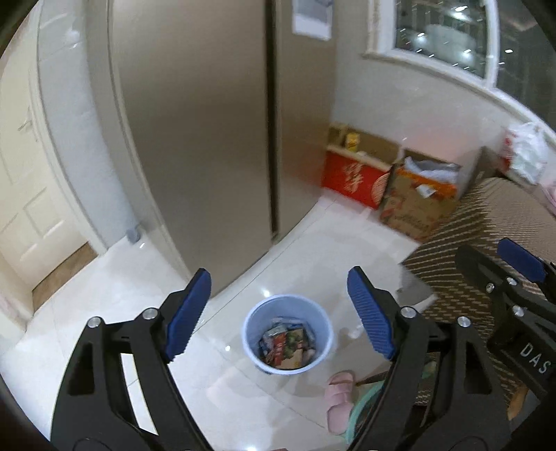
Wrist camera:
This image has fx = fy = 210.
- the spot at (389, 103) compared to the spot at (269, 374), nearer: spot at (269, 374)
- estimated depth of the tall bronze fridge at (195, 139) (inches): 18.0
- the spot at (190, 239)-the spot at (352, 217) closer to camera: spot at (190, 239)
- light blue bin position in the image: (257, 317)
